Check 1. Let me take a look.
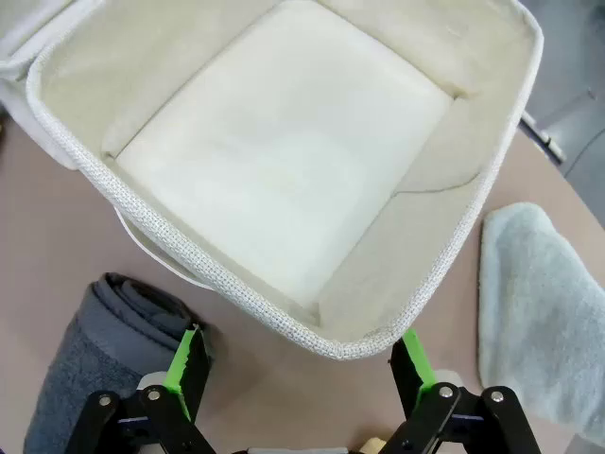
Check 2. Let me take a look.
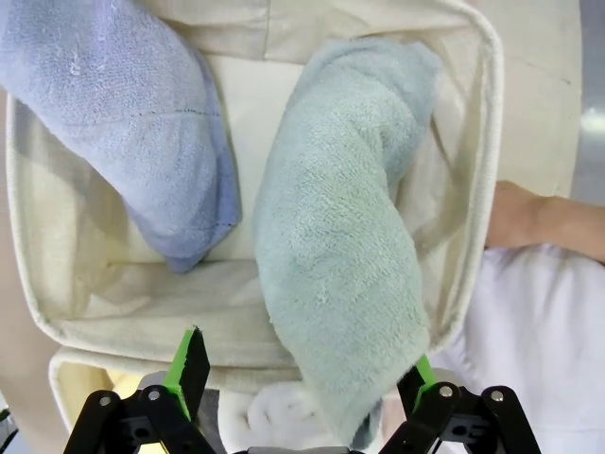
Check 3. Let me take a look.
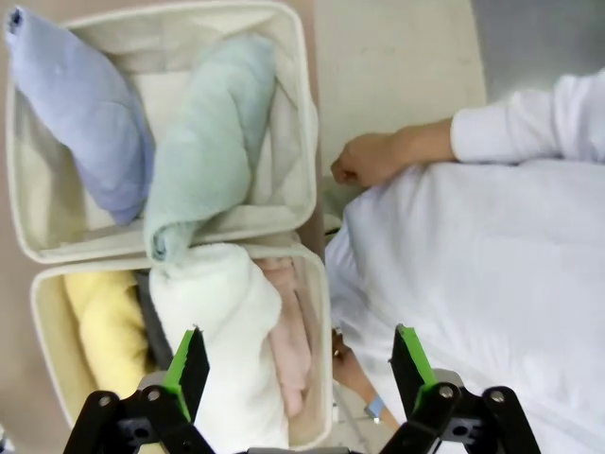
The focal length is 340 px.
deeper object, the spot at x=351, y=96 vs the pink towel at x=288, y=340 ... the spot at x=351, y=96
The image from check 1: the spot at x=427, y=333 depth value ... 10.4 in
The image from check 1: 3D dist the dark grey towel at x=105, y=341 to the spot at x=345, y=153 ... 8.8 in
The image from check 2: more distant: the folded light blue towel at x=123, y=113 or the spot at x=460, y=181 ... the spot at x=460, y=181
